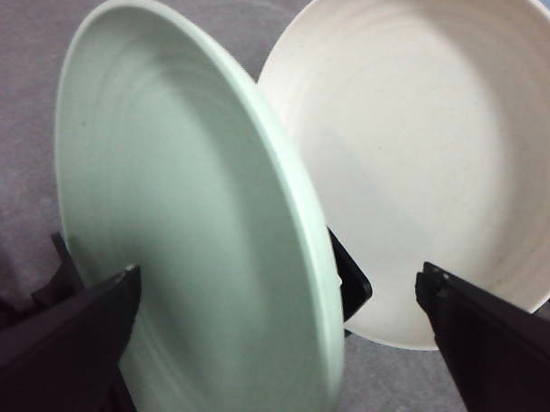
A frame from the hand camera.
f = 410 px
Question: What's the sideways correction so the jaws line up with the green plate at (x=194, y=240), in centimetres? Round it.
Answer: Left 4 cm

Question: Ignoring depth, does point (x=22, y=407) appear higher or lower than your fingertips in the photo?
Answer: Lower

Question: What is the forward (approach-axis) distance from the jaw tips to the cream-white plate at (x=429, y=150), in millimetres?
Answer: Approx. 109 mm

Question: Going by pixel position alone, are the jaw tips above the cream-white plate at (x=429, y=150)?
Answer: No

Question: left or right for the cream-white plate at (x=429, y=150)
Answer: Right

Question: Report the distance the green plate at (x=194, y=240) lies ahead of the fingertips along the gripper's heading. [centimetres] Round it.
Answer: Approx. 4 cm

